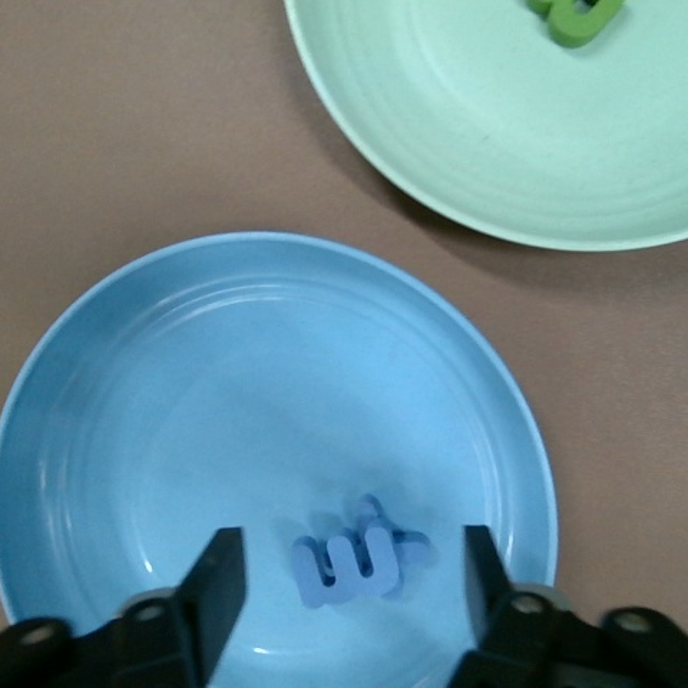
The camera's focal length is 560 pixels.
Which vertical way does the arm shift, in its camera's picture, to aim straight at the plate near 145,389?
up

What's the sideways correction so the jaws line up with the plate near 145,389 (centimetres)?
left 8.3

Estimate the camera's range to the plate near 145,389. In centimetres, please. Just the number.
21.3

